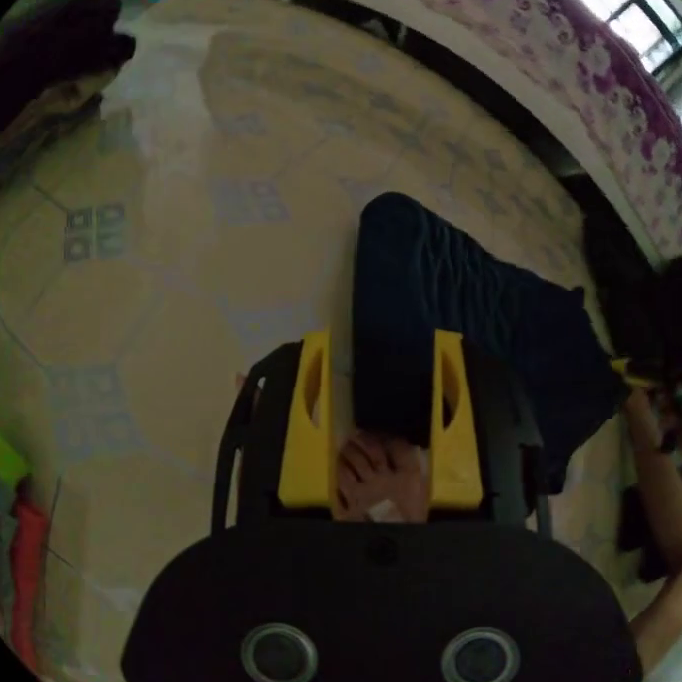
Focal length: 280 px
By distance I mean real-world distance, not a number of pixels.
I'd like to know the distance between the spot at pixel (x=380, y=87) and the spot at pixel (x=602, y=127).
~25.4 inches.

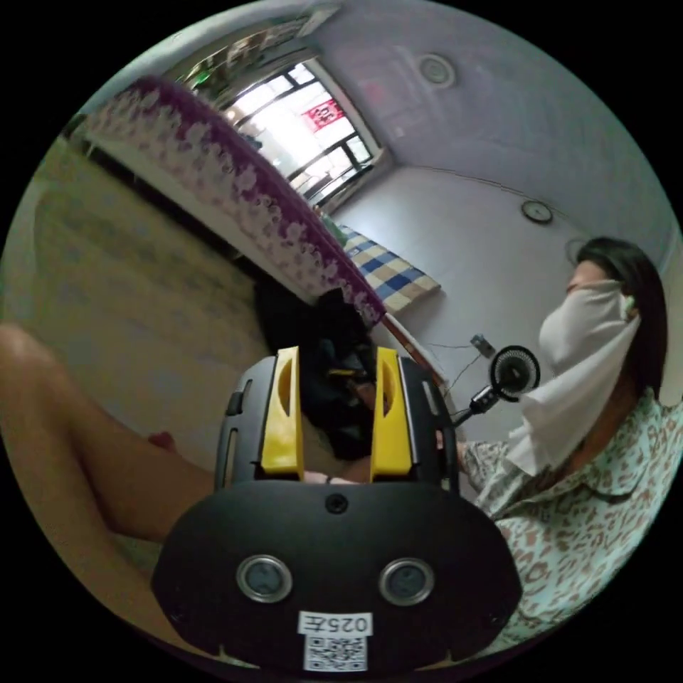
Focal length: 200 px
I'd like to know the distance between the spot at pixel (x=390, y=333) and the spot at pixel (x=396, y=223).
~69.0 inches.

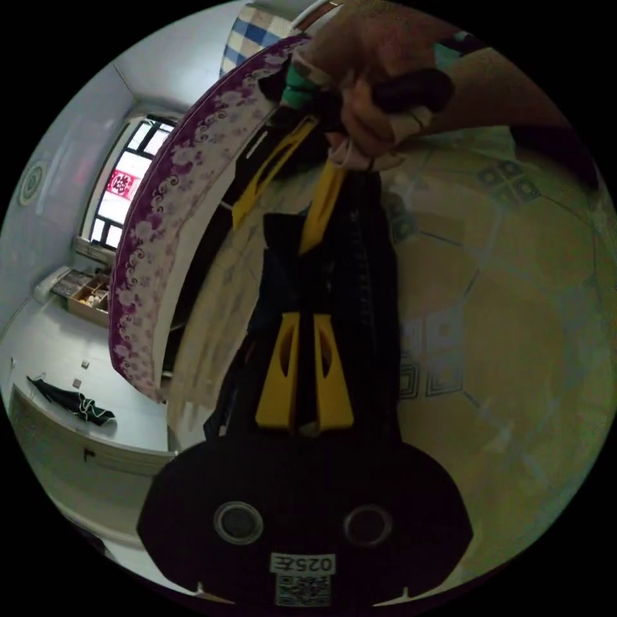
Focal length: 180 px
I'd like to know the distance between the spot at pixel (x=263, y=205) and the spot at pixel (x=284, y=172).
~6.8 inches.

